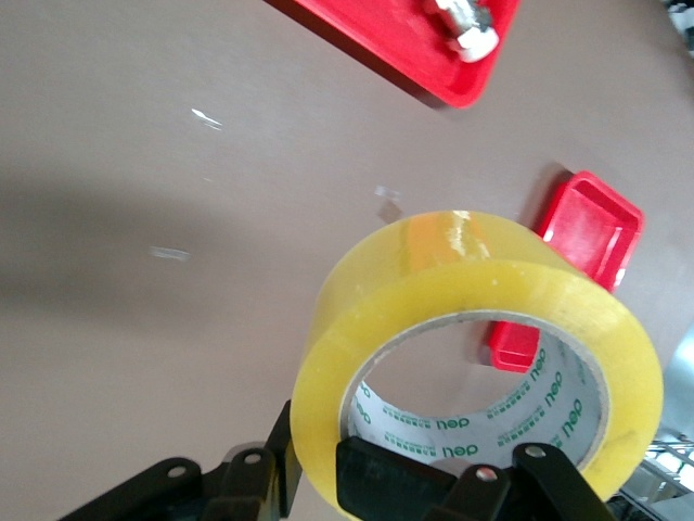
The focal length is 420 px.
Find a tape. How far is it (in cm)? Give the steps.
Pixel: (432, 270)
Opposite edges: (302, 365), (653, 349)
Size in the image = √((653 - 302)² + (365 - 349)²) = 351 px
Actual size ≈ 9.6 cm
Depth = focal length × actual size / size in the image = 420 × 9.6 / 351 = 11.5 cm
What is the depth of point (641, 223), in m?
0.780
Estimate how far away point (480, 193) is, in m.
0.576
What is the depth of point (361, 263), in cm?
12.9
